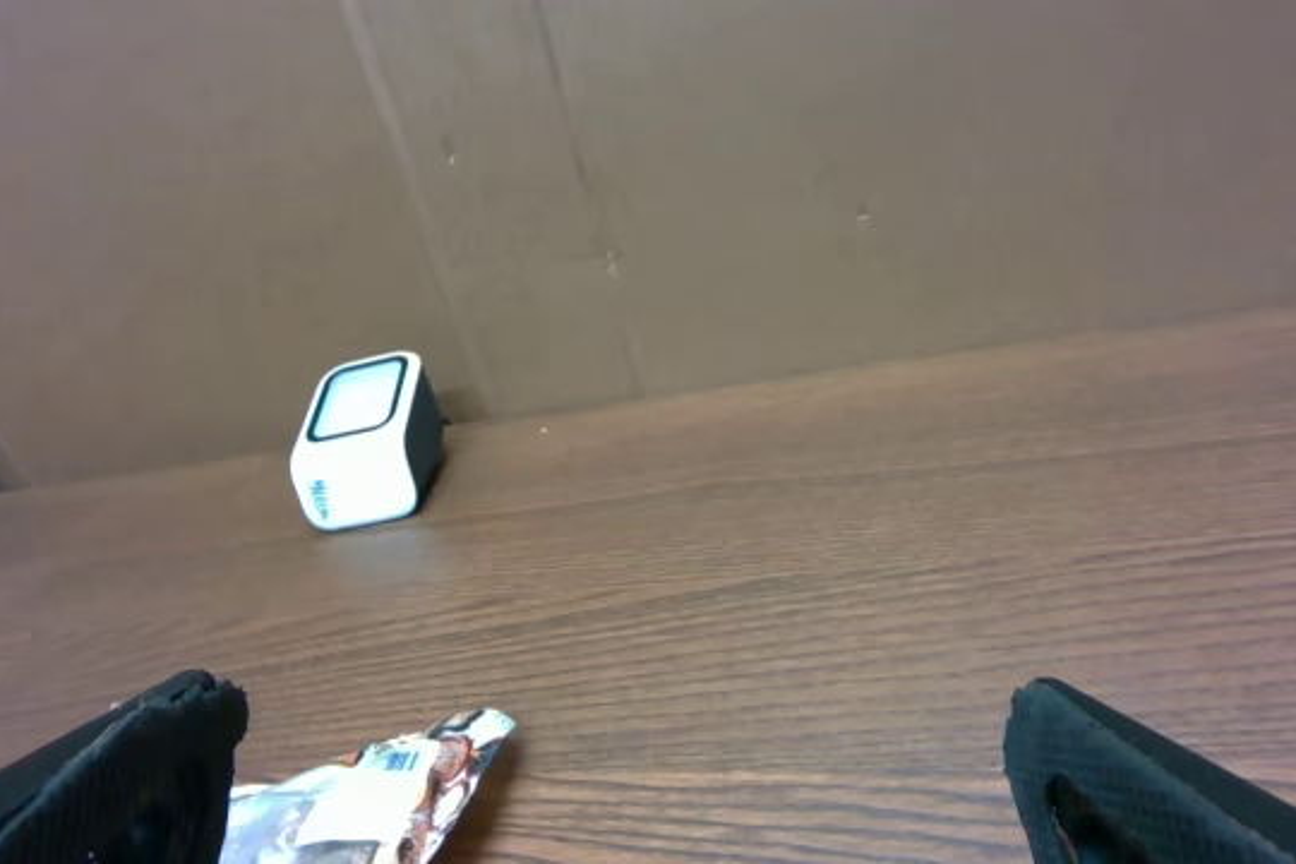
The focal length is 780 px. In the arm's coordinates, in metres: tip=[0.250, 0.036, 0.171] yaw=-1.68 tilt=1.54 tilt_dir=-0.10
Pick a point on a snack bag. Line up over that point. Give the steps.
Snack bag: at (370, 807)
Going straight down, the gripper lands: below the image
Offset right in the image ≈ -0.141 m
Offset up in the image ≈ 0.125 m
Image right, in the arm's axes = (cos(yaw), sin(yaw)) = (cos(-1.68), sin(-1.68)) = (-0.109, -0.994)
Image up, in the arm's axes = (-sin(yaw), cos(yaw)) = (0.994, -0.109)
Move = offset right × image right + offset up × image up = -0.141 × (-0.109, -0.994) + 0.125 × (0.994, -0.109) = (0.140, 0.127) m
Goal = tip + move = (0.250, 0.036) + (0.140, 0.127) = (0.390, 0.163) m
Length of the move = √(0.140² + 0.127²) = 0.189 m
Lined up before moving (within 0.02 m)? 0.189 ≥ 0.02, so no
